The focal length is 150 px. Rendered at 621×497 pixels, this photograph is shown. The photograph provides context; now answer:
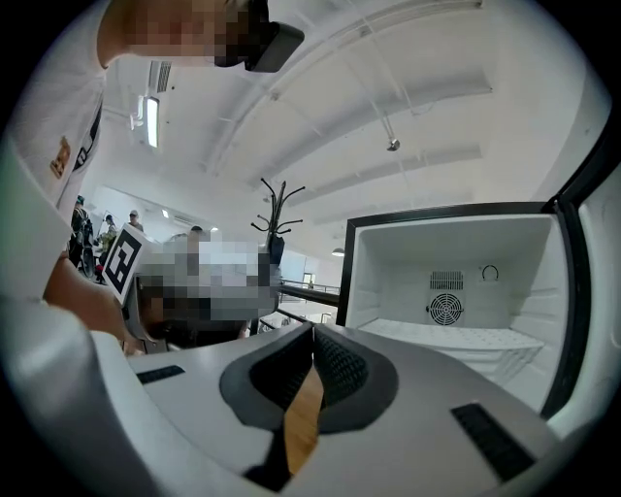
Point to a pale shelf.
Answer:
(456, 334)

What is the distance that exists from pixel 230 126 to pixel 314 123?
1890 mm

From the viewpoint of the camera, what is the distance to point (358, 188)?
406.9 centimetres

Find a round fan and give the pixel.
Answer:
(445, 309)

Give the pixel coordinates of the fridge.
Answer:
(456, 281)

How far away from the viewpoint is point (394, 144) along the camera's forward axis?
1789 mm

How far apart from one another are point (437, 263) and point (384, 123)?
273.1cm

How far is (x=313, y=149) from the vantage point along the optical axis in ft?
9.916

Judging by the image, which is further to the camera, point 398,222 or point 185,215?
point 185,215

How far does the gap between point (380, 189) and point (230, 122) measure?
4.194m

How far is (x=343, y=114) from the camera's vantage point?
2.238 m

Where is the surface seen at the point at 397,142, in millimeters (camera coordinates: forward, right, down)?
(1755, 1302, -1617)

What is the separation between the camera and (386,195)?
396.8 centimetres

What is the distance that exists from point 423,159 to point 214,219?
282.53 inches

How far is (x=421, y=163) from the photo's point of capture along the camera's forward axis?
2.688 metres

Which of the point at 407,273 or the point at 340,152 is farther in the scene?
the point at 340,152

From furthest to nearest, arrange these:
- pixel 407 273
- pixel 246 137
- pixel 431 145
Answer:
1. pixel 246 137
2. pixel 431 145
3. pixel 407 273

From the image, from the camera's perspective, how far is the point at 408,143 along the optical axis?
236.2cm

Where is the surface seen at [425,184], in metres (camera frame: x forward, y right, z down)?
(3.139, 3.018, -1.687)

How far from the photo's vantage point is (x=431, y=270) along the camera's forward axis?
34.8cm
